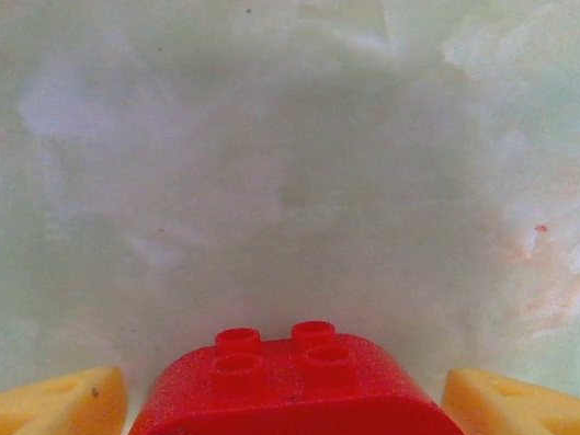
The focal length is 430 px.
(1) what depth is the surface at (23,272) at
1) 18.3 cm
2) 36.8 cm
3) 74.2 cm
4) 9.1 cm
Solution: 4)
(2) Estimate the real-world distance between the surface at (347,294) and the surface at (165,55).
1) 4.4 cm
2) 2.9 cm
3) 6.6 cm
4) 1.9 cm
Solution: 3)
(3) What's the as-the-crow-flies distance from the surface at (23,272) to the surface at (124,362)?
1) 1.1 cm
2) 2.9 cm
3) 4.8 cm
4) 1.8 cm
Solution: 2)
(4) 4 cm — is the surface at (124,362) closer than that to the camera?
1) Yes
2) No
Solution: 2)
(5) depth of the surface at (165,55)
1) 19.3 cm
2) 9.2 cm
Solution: 2)
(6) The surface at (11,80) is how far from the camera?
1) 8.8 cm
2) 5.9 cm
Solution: 1)
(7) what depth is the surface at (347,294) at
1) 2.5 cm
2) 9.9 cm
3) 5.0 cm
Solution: 2)
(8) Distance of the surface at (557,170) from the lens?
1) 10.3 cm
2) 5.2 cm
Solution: 1)
